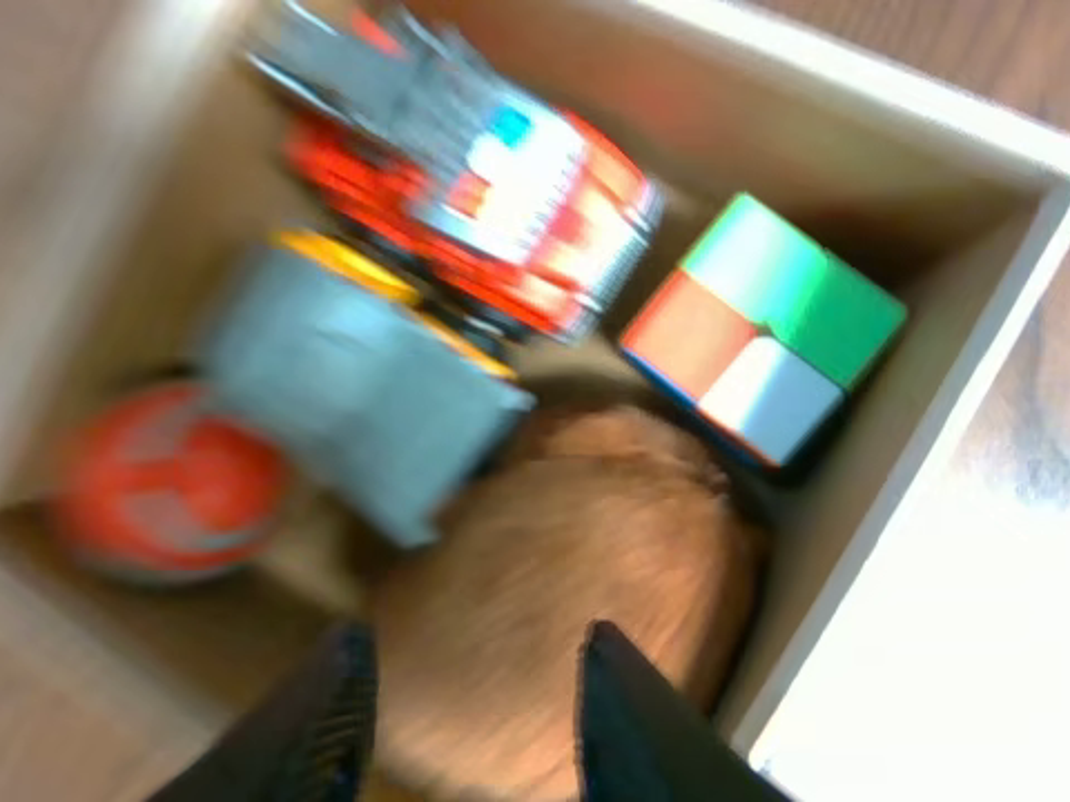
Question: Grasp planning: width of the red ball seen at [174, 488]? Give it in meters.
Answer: 0.053

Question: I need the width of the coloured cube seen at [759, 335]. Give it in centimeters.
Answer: 5.2

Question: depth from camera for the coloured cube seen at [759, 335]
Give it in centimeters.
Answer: 18.4

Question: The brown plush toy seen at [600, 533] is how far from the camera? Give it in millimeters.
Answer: 162

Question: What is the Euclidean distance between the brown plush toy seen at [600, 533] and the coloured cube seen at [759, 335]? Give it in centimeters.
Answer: 6.8

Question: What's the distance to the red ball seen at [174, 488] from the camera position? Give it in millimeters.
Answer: 186

